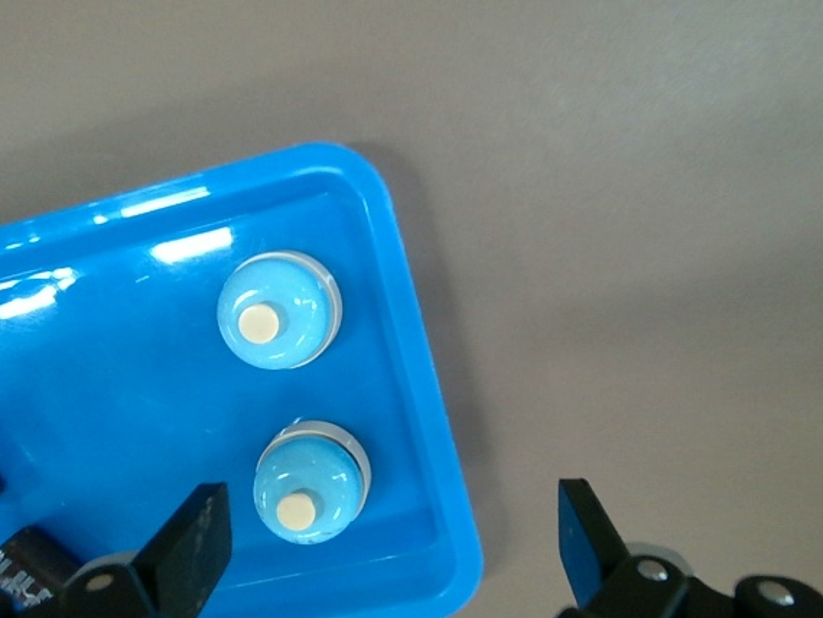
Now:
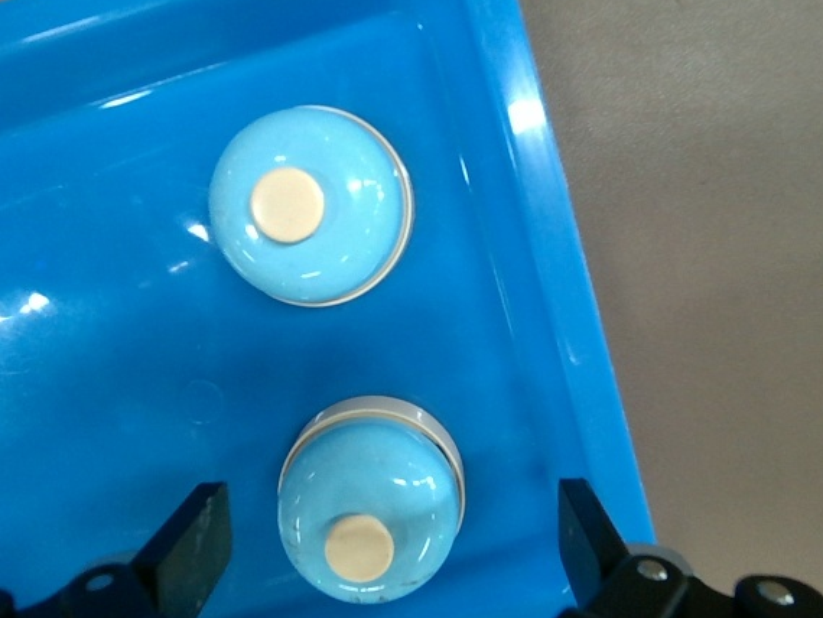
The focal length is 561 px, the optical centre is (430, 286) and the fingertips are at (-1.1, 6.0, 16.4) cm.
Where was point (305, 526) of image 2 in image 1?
[268, 497]
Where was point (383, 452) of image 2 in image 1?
[314, 457]
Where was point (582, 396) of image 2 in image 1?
[428, 431]
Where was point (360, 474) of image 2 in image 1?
[300, 470]
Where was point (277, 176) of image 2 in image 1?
[252, 309]
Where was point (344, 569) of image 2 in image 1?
[287, 523]
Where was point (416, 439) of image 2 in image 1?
[335, 449]
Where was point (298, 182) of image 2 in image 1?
[264, 311]
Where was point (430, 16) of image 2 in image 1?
[349, 198]
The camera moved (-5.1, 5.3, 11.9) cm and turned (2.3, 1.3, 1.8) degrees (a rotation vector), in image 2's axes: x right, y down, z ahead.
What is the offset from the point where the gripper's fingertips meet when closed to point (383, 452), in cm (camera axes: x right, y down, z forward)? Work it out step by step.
Match in image 1: (314, 457)
Lens distortion: small
With the camera's turn undone = (314, 457) rotated by (-2.3, -1.3, -1.8) degrees = (305, 487)
Shift in x = 305 - 383 = -78 px
Pixels from centre = 305 - 430 = -125 px
Depth = (focal length * move right - pixels from centre * move ahead) / shift = (561 * (-5.1) - (-125) * 11.9) / (-78) = (-2861.1 - (-1487.5)) / (-78) = -1373.6 / (-78) = 17.6 cm
Right of the camera = (x - centre x) * depth / focal length = (383 - 430) * 17.6 / 561 = -1.5 cm
Down from the camera = (y - centre y) * depth / focal length = (452 - 286) * 17.6 / 561 = 5.2 cm
From the fingertips = (right, down, depth) - fingertips = (-1.5, 5.2, 17.6) - (-1.1, 6.0, 16.4) = (-0.4, -0.8, 1.2) cm
Would closing now pinch that exact spot? maybe
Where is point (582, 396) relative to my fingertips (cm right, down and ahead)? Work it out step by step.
Match in image 1: (428, 431)
Lens distortion: small
With the camera's turn undone = (428, 431) rotated by (-2.3, -1.3, -1.8) degrees = (420, 456)
Shift in x = 420 - 582 = -162 px
Pixels from centre = 420 - 430 = -10 px
Depth = (focal length * move right - pixels from centre * move ahead) / shift = (561 * (-5.1) - (-10) * 11.9) / (-162) = (-2861.1 - (-119)) / (-162) = -2742.1 / (-162) = 16.9 cm
Right of the camera = (x - centre x) * depth / focal length = (582 - 430) * 16.9 / 561 = 4.6 cm
Down from the camera = (y - centre y) * depth / focal length = (396 - 286) * 16.9 / 561 = 3.3 cm
From the fingertips = (right, down, depth) - fingertips = (4.6, 3.3, 16.9) - (-1.1, 6.0, 16.4) = (5.7, -2.7, 0.5) cm
Would closing now pinch that exact spot? no
